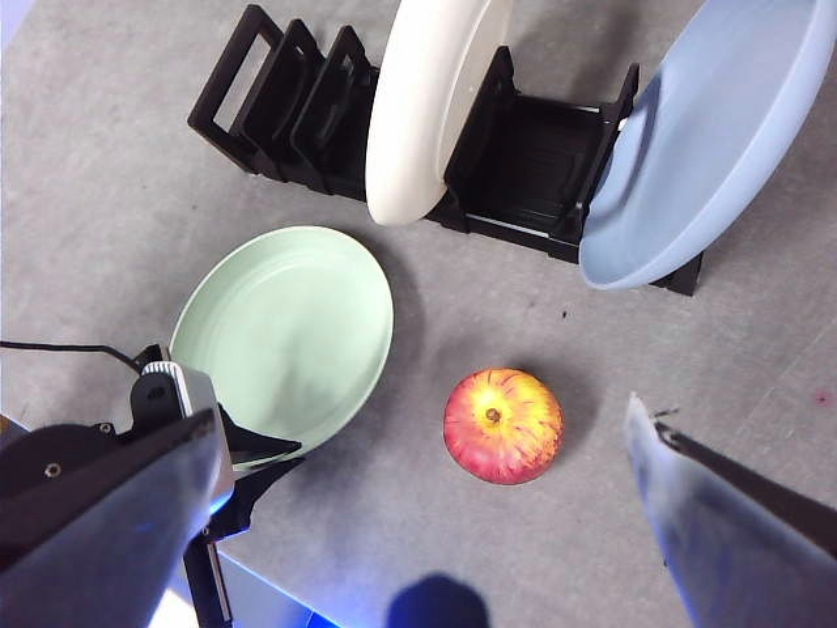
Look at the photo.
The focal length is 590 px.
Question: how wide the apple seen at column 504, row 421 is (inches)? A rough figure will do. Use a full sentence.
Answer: The physical width of the apple seen at column 504, row 421 comes out to 3in.

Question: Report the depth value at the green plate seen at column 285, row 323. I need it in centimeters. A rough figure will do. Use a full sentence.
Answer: The green plate seen at column 285, row 323 lies at roughly 49cm from the camera.

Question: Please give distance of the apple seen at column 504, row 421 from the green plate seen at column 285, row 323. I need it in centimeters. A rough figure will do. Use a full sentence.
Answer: The Euclidean distance from the apple seen at column 504, row 421 to the green plate seen at column 285, row 323 measures 22cm.

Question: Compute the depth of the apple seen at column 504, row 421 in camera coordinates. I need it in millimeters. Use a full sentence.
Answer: The apple seen at column 504, row 421 is at a depth of 345mm.

